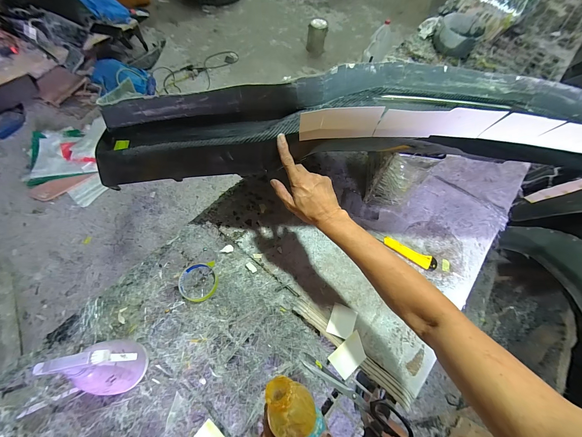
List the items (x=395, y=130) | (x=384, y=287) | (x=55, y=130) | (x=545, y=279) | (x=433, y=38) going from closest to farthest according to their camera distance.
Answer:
1. (x=384, y=287)
2. (x=395, y=130)
3. (x=433, y=38)
4. (x=545, y=279)
5. (x=55, y=130)

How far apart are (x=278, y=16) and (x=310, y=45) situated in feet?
1.636

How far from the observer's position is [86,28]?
1.398m

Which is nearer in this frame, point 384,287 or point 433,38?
point 384,287

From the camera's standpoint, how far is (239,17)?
2.186m

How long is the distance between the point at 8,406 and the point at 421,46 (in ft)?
5.272

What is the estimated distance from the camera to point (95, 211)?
1383 millimetres

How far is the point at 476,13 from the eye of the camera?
103.3cm

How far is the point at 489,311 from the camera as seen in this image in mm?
1261

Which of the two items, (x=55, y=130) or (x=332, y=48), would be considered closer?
(x=55, y=130)

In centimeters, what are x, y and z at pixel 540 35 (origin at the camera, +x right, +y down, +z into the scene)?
(116.2, -85.1, 115.8)

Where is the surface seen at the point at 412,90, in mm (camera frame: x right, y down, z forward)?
(265, -278, 542)

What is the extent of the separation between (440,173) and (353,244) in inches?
22.34

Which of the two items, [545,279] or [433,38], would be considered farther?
[545,279]

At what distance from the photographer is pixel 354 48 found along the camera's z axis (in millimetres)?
2122

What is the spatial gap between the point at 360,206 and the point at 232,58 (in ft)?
6.252

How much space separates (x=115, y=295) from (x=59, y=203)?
1.293m

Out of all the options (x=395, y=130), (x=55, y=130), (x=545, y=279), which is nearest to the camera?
(x=395, y=130)

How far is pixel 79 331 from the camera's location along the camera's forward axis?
48.7 centimetres

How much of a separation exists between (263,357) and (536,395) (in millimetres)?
433

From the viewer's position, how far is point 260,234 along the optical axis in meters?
0.633

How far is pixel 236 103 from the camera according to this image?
1.424ft

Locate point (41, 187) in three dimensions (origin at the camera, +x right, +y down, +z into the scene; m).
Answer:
(-1.403, -0.171, 1.396)
